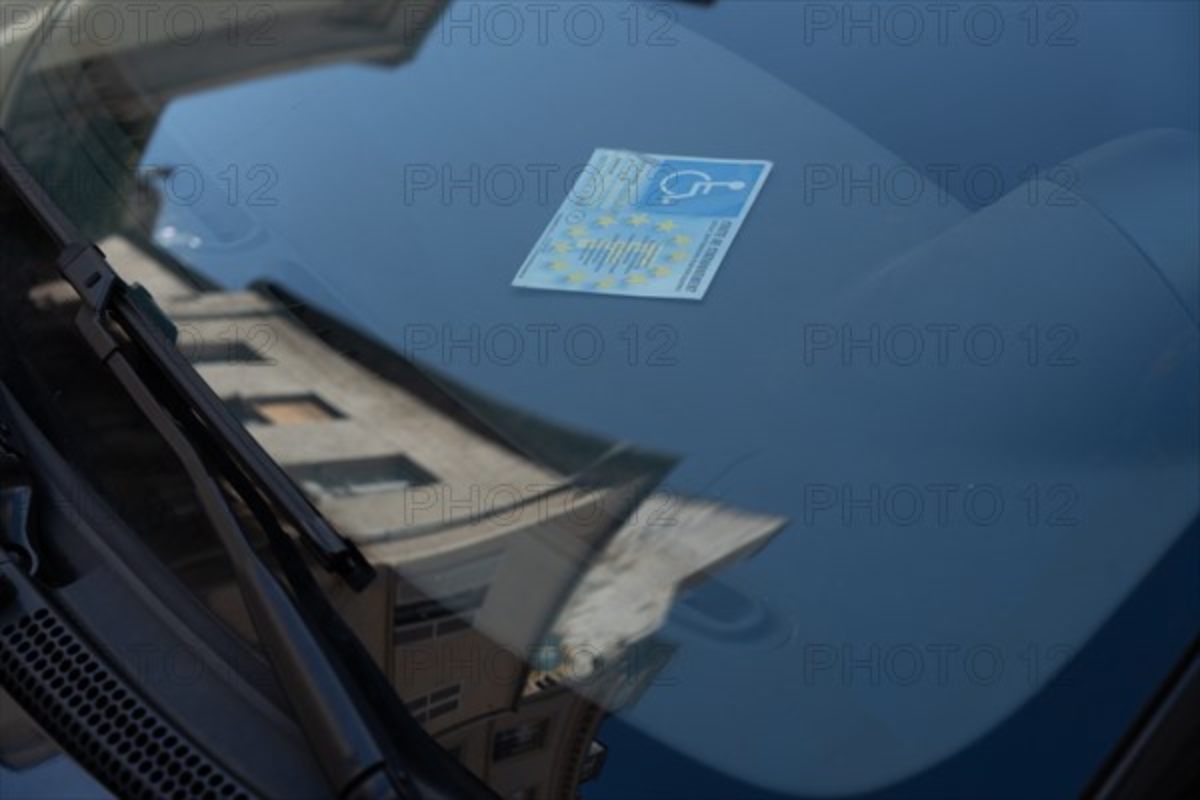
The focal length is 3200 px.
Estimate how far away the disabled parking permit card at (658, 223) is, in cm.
187.0
